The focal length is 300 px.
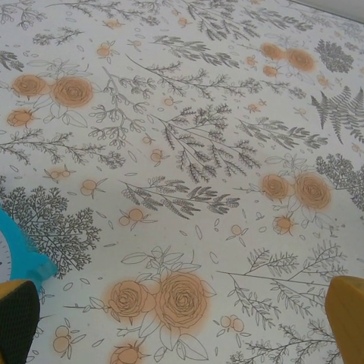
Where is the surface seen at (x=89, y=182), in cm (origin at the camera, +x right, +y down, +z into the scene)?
(-8.0, 0.0, 25.7)

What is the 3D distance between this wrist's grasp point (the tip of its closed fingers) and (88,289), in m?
0.152

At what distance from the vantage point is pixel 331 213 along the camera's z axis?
0.984ft

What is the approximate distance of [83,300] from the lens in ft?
0.711

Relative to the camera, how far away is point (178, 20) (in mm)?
377

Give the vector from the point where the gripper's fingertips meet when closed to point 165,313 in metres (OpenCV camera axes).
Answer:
(-0.012, 0.065, 0.132)

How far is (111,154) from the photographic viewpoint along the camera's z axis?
273 mm

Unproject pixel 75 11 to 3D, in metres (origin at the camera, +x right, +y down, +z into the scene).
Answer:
(-0.124, -0.199, 0.343)

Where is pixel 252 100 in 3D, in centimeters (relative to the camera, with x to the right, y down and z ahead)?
(8.0, -9.4, 34.4)

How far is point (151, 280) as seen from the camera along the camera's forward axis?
0.234 metres

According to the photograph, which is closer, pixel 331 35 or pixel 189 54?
pixel 189 54

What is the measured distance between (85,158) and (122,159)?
33 millimetres

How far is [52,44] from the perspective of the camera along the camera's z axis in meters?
0.314

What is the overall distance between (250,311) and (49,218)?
0.585 ft

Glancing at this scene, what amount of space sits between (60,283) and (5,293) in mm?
152

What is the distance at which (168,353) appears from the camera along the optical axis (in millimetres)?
215

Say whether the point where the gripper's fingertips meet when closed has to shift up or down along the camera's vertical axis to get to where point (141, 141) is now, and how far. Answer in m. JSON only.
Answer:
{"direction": "up", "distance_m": 0.074}

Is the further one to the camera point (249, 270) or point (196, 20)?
point (196, 20)

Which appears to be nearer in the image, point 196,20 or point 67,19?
point 67,19

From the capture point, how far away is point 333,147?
0.340 m

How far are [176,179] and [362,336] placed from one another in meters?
0.211

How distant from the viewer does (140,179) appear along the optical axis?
0.269m

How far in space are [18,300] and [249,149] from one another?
266 millimetres

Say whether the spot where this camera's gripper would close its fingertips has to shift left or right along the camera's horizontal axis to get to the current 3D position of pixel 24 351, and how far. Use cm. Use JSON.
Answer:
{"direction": "left", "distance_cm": 4.6}

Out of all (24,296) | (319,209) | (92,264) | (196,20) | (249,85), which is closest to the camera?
(24,296)

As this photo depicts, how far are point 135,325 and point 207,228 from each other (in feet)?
0.319

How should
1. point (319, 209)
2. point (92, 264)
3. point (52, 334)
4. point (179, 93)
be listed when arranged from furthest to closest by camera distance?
point (179, 93)
point (319, 209)
point (92, 264)
point (52, 334)
